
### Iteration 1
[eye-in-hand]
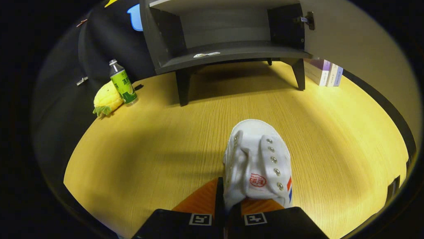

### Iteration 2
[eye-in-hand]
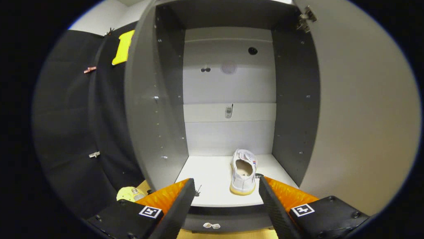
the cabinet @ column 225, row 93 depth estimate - 0.456 meters
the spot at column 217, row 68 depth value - 0.443 meters
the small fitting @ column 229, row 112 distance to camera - 0.465 meters
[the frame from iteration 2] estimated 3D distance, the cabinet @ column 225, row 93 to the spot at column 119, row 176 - 0.957 meters
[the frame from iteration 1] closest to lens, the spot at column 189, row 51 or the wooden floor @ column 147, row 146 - the wooden floor @ column 147, row 146
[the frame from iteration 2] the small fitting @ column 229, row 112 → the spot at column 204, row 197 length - 0.323 meters
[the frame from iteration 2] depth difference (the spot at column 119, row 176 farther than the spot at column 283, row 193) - 0.631 meters
